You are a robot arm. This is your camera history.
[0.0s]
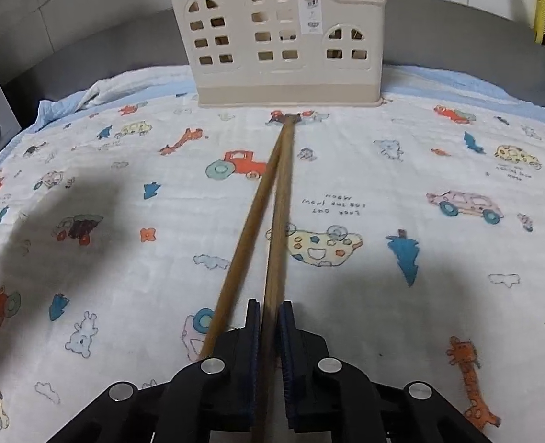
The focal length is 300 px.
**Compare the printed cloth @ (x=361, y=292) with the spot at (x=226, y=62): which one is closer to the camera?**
the printed cloth @ (x=361, y=292)

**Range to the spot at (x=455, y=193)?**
0.170 meters

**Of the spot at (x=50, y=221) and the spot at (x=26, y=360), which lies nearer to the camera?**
the spot at (x=26, y=360)

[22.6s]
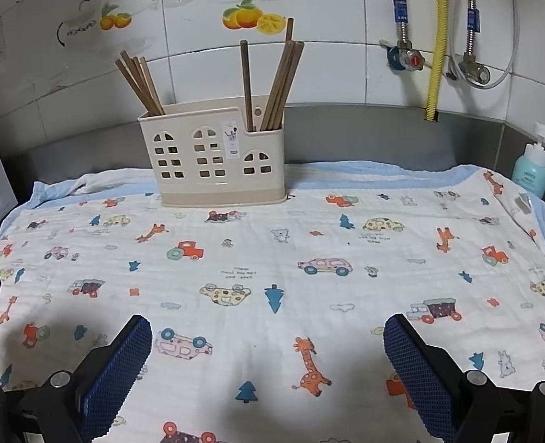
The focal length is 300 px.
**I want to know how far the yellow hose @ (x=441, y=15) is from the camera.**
0.334 meters

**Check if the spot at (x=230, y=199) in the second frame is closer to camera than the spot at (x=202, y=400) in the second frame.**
no

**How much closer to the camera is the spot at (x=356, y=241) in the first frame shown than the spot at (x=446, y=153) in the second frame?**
0.331 meters

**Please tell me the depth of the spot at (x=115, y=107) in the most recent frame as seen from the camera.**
0.471 meters

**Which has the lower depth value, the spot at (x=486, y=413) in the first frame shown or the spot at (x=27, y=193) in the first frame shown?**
the spot at (x=486, y=413) in the first frame shown

